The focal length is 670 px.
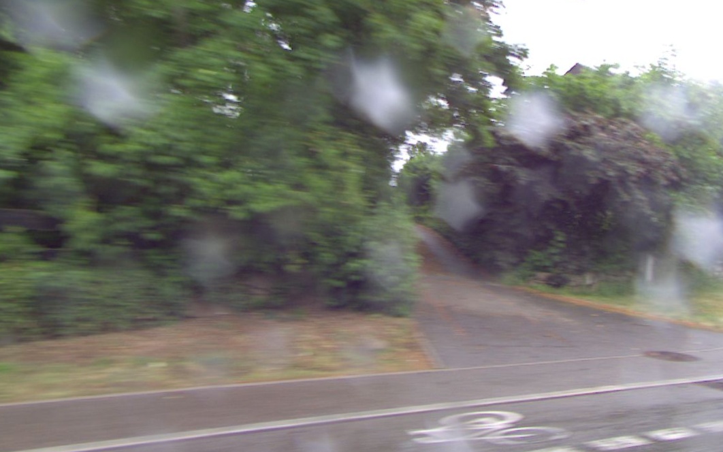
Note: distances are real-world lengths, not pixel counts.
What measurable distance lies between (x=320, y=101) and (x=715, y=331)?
780cm

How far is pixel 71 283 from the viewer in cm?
787

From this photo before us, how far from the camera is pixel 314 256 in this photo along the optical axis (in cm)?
964

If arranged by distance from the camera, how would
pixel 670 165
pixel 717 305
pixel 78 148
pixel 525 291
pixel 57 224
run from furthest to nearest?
pixel 670 165
pixel 717 305
pixel 525 291
pixel 78 148
pixel 57 224

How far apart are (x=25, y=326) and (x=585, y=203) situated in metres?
11.9

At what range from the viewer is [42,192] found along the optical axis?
310 inches

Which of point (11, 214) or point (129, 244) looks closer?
point (11, 214)

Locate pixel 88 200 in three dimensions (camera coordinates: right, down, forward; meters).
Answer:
(-3.20, -0.28, 7.95)

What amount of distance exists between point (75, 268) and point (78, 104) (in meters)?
2.01

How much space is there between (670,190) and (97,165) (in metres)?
12.7

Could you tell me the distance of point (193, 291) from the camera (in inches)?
357

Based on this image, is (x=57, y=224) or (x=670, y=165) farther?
(x=670, y=165)

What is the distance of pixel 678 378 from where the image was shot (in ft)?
25.9

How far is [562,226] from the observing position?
15406 millimetres

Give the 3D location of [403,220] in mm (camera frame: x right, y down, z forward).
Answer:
(648, -82, 10263)

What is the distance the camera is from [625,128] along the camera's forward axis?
1400 centimetres

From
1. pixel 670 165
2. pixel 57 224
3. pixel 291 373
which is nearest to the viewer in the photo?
pixel 291 373

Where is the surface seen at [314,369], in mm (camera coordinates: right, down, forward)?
(-522, 1536, 7384)

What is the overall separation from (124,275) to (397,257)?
3.87 meters

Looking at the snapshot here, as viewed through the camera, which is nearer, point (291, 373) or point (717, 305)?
point (291, 373)

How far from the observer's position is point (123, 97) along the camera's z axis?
302 inches

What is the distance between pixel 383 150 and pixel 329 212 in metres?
6.81

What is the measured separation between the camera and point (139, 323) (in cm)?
857
